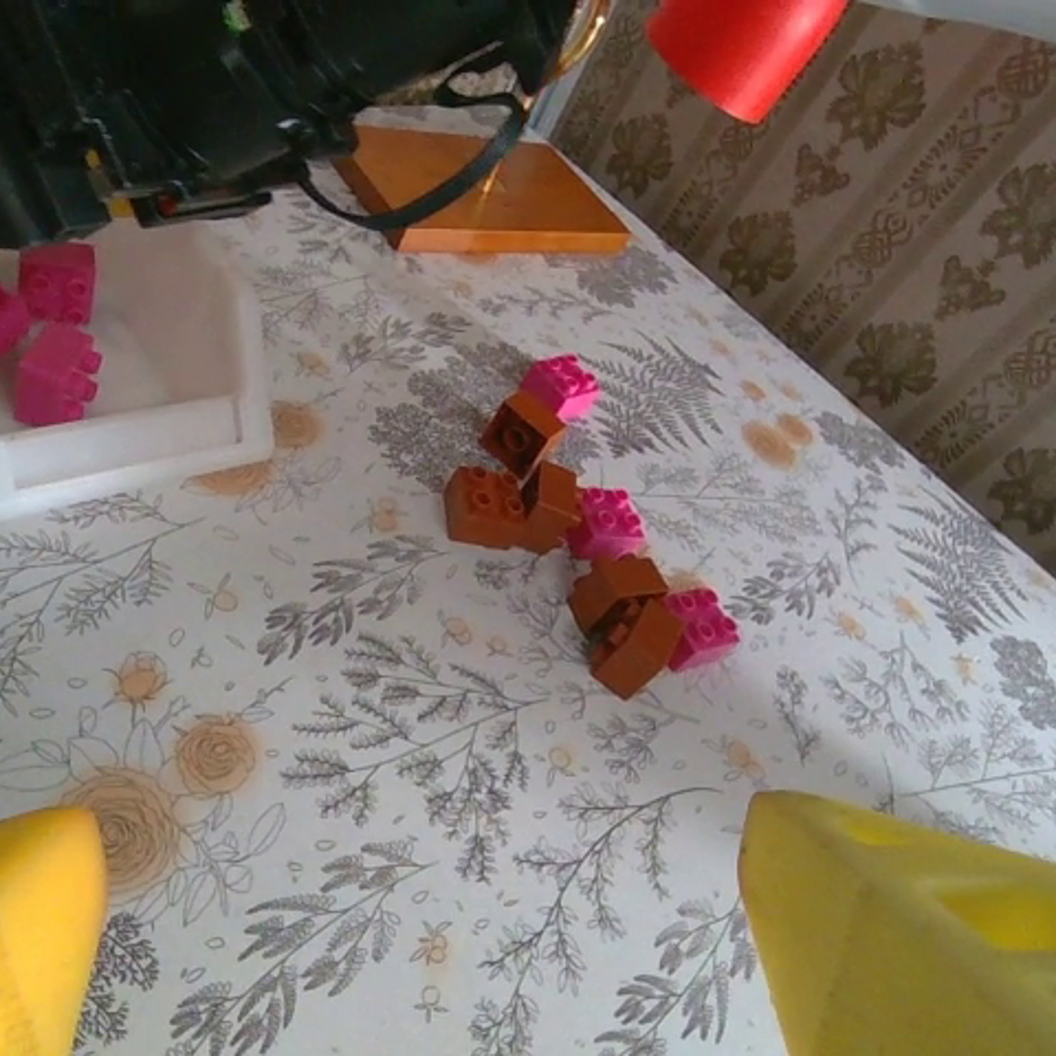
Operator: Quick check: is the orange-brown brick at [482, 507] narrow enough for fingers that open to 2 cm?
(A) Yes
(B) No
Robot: B
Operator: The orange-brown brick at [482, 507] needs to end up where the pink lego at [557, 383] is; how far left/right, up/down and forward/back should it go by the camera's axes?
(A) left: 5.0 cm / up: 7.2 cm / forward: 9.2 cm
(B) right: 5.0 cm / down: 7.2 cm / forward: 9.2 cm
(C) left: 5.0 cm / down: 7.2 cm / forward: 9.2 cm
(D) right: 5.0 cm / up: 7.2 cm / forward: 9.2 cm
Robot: D
